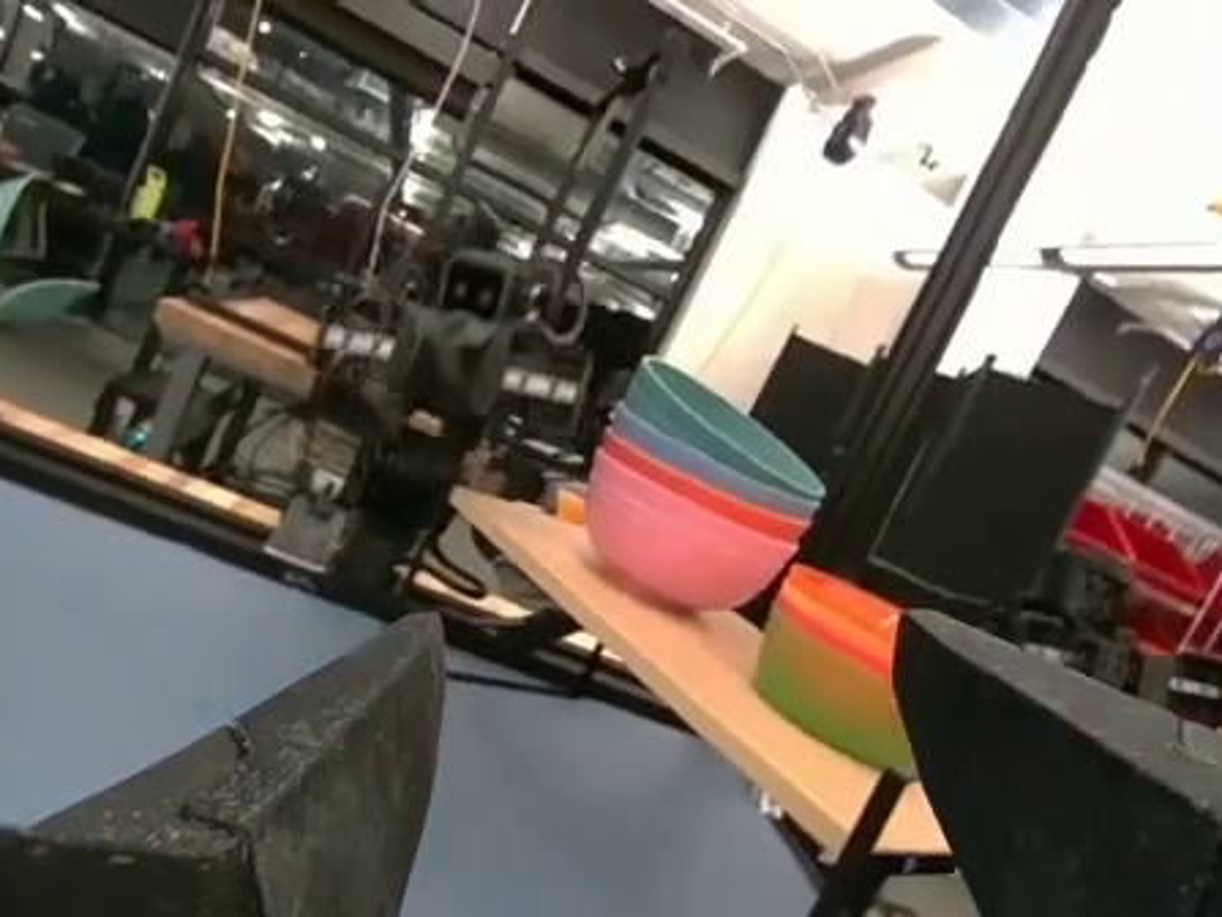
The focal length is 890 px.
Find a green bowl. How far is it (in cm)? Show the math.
Position in the image: (830, 694)
Opposite edges: (815, 734), (862, 664)
Apparent size = sqrt((862 - 815)**2 + (734 - 664)**2) = 84 px
Physical size ~ 4.3 cm
Depth = focal length * physical size / apparent size = 890 * 4.3 / 84 = 45.6 cm
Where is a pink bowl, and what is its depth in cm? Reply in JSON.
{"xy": [688, 558], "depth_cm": 56.9}
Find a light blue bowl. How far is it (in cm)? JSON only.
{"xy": [634, 427], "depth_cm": 56.0}
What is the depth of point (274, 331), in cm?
196.6
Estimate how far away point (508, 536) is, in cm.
58.4
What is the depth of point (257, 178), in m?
3.412
